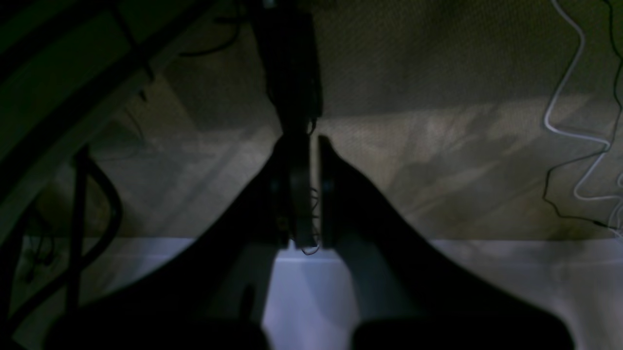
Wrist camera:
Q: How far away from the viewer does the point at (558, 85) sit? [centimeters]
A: It's about 58.6 centimeters away.
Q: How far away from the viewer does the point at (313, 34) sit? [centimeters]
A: It's about 54.6 centimeters away.
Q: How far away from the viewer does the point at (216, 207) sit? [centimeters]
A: It's about 107.3 centimeters away.
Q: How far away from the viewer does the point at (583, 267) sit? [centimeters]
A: It's about 101.1 centimeters away.
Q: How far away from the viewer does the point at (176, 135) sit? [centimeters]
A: It's about 79.7 centimeters away.
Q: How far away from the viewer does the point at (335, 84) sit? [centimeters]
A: It's about 63.3 centimeters away.
